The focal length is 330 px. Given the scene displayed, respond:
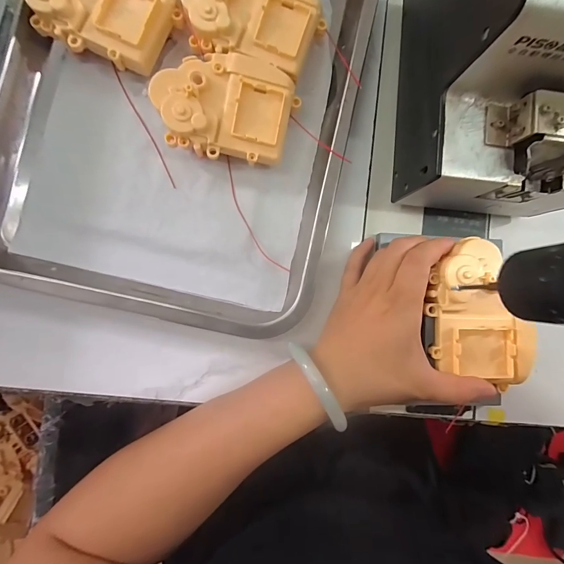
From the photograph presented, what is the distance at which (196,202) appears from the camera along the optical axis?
26.3 cm

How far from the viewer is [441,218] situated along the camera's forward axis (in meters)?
0.279

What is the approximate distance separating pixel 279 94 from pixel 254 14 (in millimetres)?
65

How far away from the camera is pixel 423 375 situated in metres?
0.211

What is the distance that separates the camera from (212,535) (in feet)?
0.768

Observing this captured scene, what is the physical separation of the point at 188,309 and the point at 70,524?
14.3cm

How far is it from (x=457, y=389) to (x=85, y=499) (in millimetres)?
246

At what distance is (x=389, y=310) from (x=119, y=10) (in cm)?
28.1

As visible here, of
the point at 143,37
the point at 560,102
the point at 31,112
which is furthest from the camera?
the point at 31,112

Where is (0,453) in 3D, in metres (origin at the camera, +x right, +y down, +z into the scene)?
(-0.397, 0.242, 0.507)

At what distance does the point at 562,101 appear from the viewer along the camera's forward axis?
0.178 meters

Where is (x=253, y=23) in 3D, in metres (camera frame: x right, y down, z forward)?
(-0.021, -0.190, 0.235)

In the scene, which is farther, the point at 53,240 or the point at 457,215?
the point at 457,215

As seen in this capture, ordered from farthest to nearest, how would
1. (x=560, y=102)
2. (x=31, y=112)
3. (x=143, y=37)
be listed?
(x=31, y=112) → (x=143, y=37) → (x=560, y=102)

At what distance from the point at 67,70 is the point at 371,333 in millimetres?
302

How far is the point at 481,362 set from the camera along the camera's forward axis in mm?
222

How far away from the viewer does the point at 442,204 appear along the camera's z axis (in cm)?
27.6

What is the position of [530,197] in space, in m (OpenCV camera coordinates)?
(0.170, -0.058, 0.218)

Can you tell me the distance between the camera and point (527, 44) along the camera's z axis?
0.154m

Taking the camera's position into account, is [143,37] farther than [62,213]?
No

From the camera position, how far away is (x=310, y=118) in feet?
0.856

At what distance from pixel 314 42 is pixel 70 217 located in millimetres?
238
